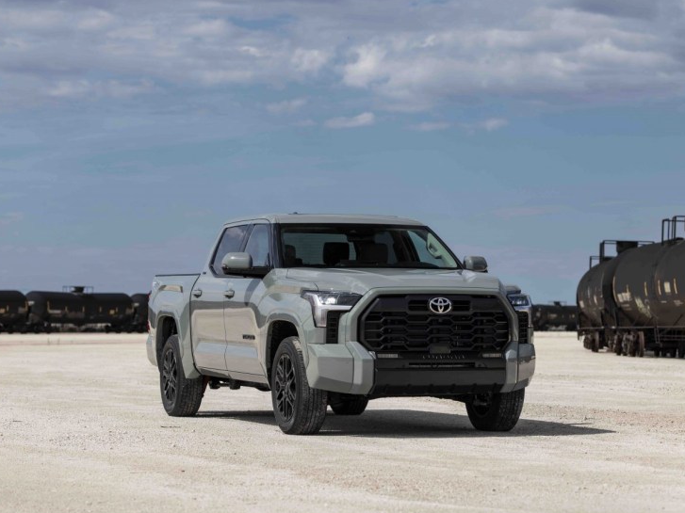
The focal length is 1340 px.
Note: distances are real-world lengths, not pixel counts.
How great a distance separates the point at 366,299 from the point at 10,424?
4.81 meters

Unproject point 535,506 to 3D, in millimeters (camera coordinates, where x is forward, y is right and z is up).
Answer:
(8627, 1248, -1620)

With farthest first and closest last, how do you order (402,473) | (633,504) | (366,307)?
(366,307) → (402,473) → (633,504)

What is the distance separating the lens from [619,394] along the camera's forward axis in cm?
2158

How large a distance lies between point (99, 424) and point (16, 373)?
14685 millimetres

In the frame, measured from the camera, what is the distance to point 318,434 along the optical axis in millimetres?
13668

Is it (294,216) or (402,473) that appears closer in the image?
(402,473)

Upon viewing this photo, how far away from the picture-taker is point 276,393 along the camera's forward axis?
45.0 feet

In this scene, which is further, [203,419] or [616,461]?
[203,419]

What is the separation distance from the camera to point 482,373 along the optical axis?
13086mm

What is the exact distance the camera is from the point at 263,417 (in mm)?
16422

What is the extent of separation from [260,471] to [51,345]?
4806 cm

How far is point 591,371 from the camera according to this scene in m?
32.1

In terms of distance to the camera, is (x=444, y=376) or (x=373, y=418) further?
(x=373, y=418)

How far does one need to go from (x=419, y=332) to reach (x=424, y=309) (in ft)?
0.76

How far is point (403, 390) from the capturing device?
42.3ft

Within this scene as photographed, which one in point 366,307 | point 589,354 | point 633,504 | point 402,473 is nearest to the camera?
point 633,504

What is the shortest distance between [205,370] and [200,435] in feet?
6.11

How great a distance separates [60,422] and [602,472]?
23.8 feet

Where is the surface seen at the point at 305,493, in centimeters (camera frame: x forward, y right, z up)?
(928, -25, -164)

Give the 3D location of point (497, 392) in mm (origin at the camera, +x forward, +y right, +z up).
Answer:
(13706, 1595, -1402)

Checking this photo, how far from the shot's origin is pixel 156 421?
51.3 feet

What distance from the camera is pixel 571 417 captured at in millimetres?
16464
